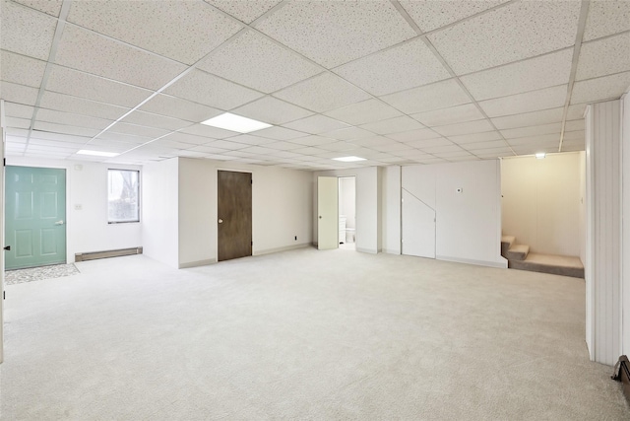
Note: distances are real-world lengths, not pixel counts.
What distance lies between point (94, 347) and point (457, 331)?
151 inches

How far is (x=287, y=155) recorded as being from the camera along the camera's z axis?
19.0 ft

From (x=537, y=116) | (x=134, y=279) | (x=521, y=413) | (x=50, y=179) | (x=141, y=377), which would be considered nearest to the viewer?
(x=521, y=413)

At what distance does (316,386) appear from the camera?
2301 mm

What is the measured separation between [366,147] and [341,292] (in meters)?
2.44

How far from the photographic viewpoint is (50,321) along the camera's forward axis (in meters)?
3.51

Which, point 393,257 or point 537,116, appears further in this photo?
point 393,257

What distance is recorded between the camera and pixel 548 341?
10.0 ft

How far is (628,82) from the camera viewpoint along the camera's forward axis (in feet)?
7.36

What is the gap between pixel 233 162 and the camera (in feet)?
23.0

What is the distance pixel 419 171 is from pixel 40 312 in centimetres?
764

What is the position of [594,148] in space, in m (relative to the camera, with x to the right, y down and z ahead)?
(2.60, -0.58, 2.71)

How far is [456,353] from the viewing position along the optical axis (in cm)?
280

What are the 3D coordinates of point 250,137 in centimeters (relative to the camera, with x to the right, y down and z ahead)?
(-92, -104, 414)

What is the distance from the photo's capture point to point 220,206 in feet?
22.7

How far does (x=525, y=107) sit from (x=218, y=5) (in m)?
2.91

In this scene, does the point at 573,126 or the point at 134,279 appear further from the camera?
the point at 134,279

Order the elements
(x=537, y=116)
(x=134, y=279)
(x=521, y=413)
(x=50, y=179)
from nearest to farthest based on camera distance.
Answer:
(x=521, y=413)
(x=537, y=116)
(x=134, y=279)
(x=50, y=179)

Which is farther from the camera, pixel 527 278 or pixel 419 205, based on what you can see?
pixel 419 205

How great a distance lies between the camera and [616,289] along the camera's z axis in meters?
2.62

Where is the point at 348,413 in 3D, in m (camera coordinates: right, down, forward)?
(0.23, 1.40, 2.01)

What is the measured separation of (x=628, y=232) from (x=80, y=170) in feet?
30.5

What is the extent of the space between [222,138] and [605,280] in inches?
182
